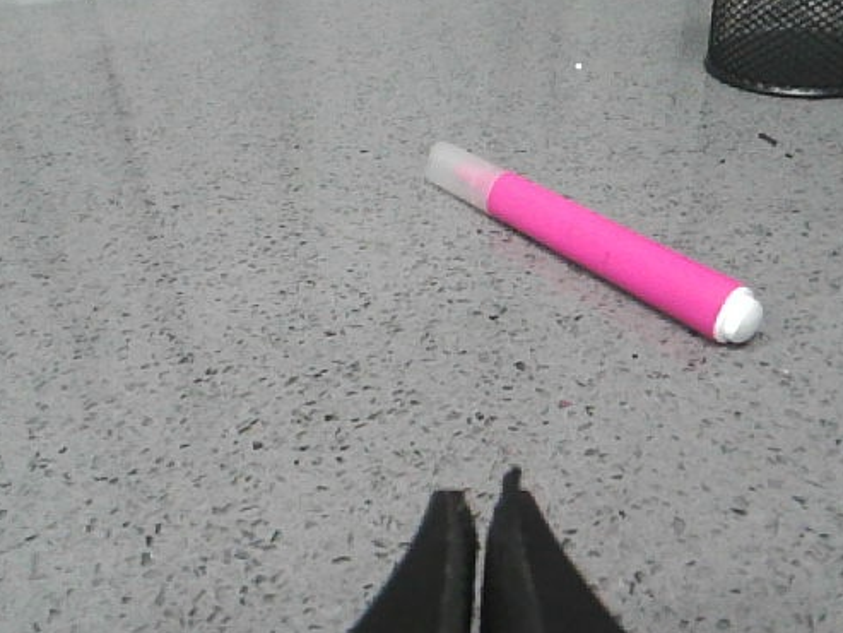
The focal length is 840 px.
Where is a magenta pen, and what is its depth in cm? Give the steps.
Pixel: (592, 242)
Edge pixels: (581, 267), (605, 218)
Apparent size = sqrt((605 - 581)^2 + (267 - 218)^2) = 55 px
Physical size: about 1.6 cm
Distance = focal length * physical size / apparent size = 840 * 1.6 / 55 = 24.4 cm
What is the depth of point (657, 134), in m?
0.33
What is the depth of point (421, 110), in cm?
36.3
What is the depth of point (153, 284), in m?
0.26
